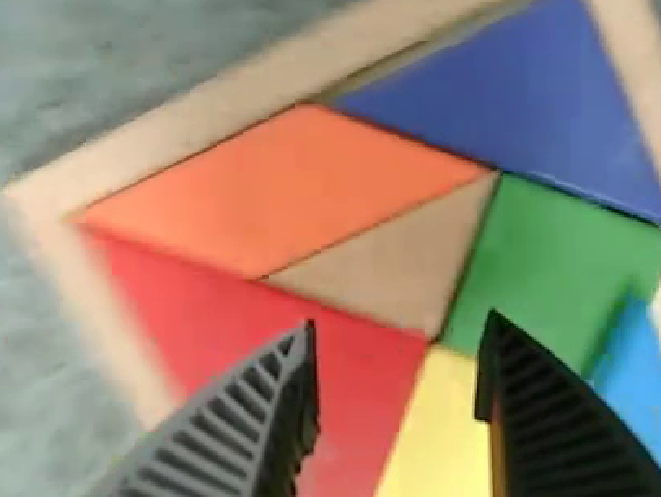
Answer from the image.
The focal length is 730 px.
viewer distance to the red triangle at <212, 323> - 0.144 m
depth at the spot at <365, 41> - 0.132 m
the yellow triangle at <424, 496> camera range - 0.149 m
the tan triangle at <385, 271> distance from lens - 0.140 m
direct distance the dark blue triangle at <529, 103>–the yellow triangle at <424, 496> - 0.081 m
